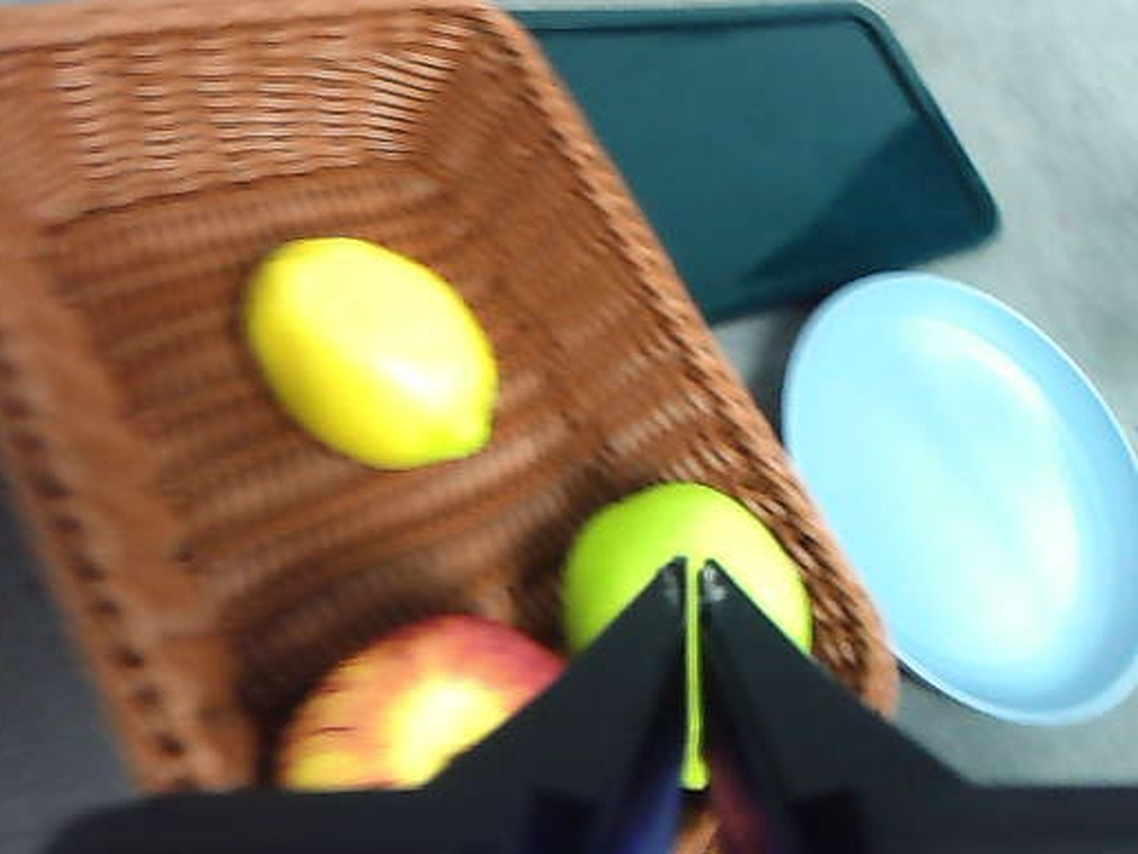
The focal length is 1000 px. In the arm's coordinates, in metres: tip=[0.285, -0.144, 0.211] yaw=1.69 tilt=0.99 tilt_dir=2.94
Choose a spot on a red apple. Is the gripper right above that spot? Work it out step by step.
Red apple: pixel (400, 708)
Going straight down, the gripper lands at: (396, 826)
Offset right in the image ≈ -0.014 m
Offset up in the image ≈ 0.015 m
Image right, in the arm's axes = (cos(yaw), sin(yaw)) = (cos(1.69), sin(1.69)) = (-0.119, 0.993)
Image up, in the arm's axes = (-sin(yaw), cos(yaw)) = (-0.993, -0.119)
Move = offset right * image right + offset up * image up = -0.014 * (-0.119, 0.993) + 0.015 * (-0.993, -0.119) = (-0.013, -0.016) m
Goal = tip + move = (0.285, -0.144) + (-0.013, -0.016) = (0.272, -0.160) m
Length of the move = sqrt((-0.013)^2 + (-0.016)^2) = 0.021 m
Lined up (within 0.02 m)? 0.021 >= 0.02, so no
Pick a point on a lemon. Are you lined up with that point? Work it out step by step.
Lemon: pixel (371, 351)
Going straight down, the gripper lands at: (396, 826)
Offset right in the image ≈ -0.036 m
Offset up in the image ≈ 0.112 m
Image right, in the arm's axes = (cos(yaw), sin(yaw)) = (cos(1.69), sin(1.69)) = (-0.119, 0.993)
Image up, in the arm's axes = (-sin(yaw), cos(yaw)) = (-0.993, -0.119)
Move = offset right * image right + offset up * image up = -0.036 * (-0.119, 0.993) + 0.112 * (-0.993, -0.119) = (-0.107, -0.049) m
Goal = tip + move = (0.285, -0.144) + (-0.107, -0.049) = (0.178, -0.193) m
Length of the move = sqrt((-0.107)^2 + (-0.049)^2) = 0.118 m
Lined up (within 0.02 m)? 0.118 >= 0.02, so no
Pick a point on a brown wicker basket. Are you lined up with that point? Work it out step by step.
Brown wicker basket: pixel (100, 147)
Going straight down, the gripper lands at: (396, 826)
Offset right in the image ≈ -0.121 m
Offset up in the image ≈ 0.180 m
Image right, in the arm's axes = (cos(yaw), sin(yaw)) = (cos(1.69), sin(1.69)) = (-0.119, 0.993)
Image up, in the arm's axes = (-sin(yaw), cos(yaw)) = (-0.993, -0.119)
Move = offset right * image right + offset up * image up = -0.121 * (-0.119, 0.993) + 0.180 * (-0.993, -0.119) = (-0.164, -0.142) m
Goal = tip + move = (0.285, -0.144) + (-0.164, -0.142) = (0.121, -0.286) m
Length of the move = sqrt((-0.164)^2 + (-0.142)^2) = 0.217 m
Lined up (within 0.02 m)? 0.217 >= 0.02, so no
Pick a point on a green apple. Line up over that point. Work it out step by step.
Green apple: pixel (733, 533)
Going straight down, the gripper lands at: (396, 826)
Offset right in the image ≈ 0.070 m
Offset up in the image ≈ 0.072 m
Image right, in the arm's axes = (cos(yaw), sin(yaw)) = (cos(1.69), sin(1.69)) = (-0.119, 0.993)
Image up, in the arm's axes = (-sin(yaw), cos(yaw)) = (-0.993, -0.119)
Move = offset right * image right + offset up * image up = 0.070 * (-0.119, 0.993) + 0.072 * (-0.993, -0.119) = (-0.080, 0.061) m
Goal = tip + move = (0.285, -0.144) + (-0.080, 0.061) = (0.205, -0.083) m
Length of the move = sqrt((-0.080)^2 + 0.061^2) = 0.101 m
Lined up before moving (within 0.02 m)? 0.101 >= 0.02, so no
